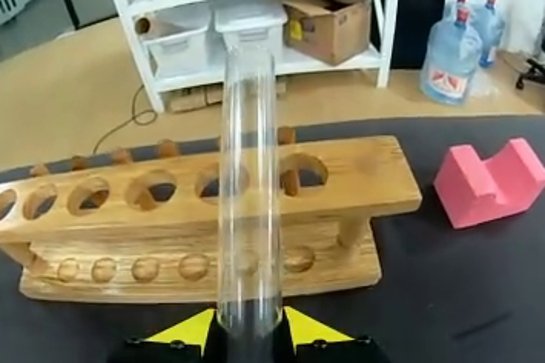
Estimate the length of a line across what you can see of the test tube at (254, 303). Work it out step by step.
Actual span: about 1.9 cm
Edge pixels: (218, 303), (280, 303)
Apparent span = 280 - 218 = 62 px
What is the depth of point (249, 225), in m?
0.104
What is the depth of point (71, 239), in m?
0.124
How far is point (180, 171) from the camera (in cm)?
13.0
